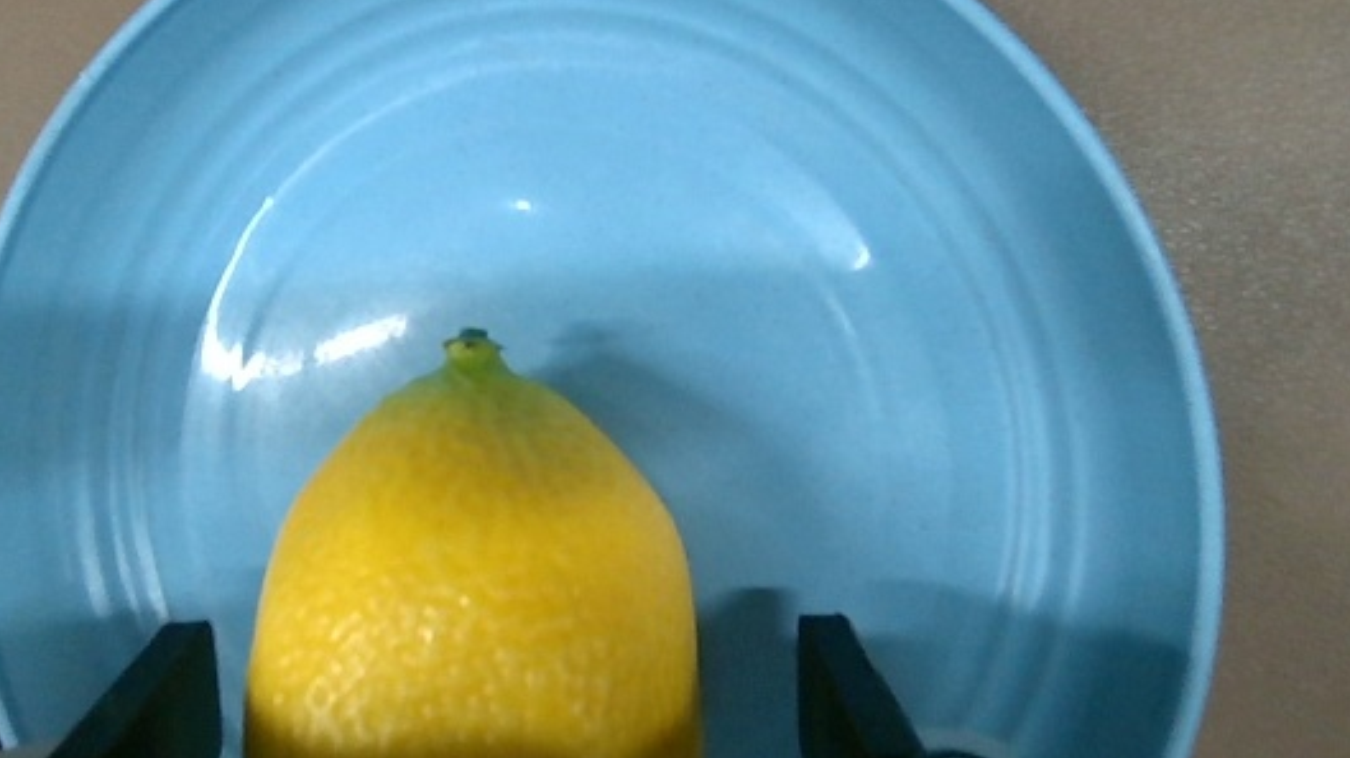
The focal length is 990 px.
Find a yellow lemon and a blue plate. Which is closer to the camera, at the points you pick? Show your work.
Yellow lemon: at (478, 626), depth: about 11.1 cm
Blue plate: at (904, 294), depth: about 15.4 cm
Compare the depths: 11.1 < 15.4
Answer: yellow lemon
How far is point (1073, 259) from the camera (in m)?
0.142
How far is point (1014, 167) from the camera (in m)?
0.145
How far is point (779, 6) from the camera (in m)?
0.155
